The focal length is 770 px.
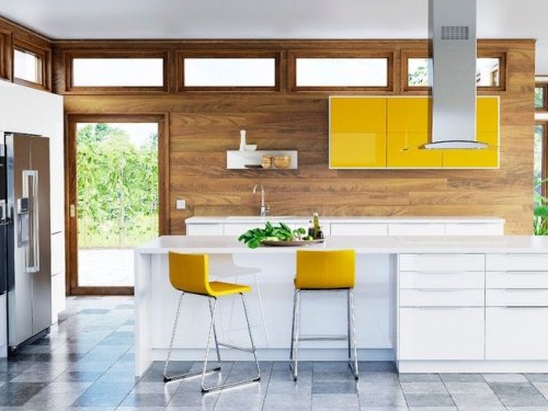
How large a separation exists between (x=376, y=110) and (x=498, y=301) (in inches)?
130

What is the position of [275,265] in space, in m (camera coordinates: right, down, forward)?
(0.01, 0.43, 5.48)

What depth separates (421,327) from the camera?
5096mm

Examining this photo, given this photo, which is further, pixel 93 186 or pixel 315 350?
pixel 93 186

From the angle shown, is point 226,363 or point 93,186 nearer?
point 226,363

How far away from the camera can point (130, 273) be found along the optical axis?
8.57 meters

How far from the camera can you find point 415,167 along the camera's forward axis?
7964mm

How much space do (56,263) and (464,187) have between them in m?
4.21

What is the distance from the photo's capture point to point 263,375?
5.22 m

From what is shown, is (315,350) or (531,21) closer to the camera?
(315,350)

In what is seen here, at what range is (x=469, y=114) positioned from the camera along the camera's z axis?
5559mm

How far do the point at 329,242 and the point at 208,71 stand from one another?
3527 millimetres

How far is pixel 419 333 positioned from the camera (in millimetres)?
5101

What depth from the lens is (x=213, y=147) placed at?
8.38m

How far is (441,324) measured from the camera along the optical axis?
16.7 feet

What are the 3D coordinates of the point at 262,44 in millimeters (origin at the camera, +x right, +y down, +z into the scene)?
(-121, -1726, 8310)

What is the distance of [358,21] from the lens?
7294 mm

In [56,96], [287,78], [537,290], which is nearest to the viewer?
[537,290]

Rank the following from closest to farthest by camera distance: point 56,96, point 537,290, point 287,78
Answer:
point 537,290 → point 56,96 → point 287,78

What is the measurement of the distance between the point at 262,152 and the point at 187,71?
4.00 ft

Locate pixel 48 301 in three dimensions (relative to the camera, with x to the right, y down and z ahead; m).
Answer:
(-1.86, 0.80, 6.56)

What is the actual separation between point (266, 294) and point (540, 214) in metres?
4.33

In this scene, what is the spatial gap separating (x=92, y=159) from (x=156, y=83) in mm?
1082
